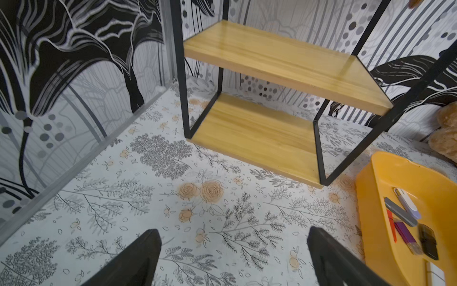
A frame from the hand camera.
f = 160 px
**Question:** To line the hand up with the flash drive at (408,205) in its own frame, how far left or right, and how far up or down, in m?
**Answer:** It's 0.339 metres right and 0.148 metres down in the gripper's frame.

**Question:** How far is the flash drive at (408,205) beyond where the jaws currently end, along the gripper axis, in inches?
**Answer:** Approx. 6.3 inches.

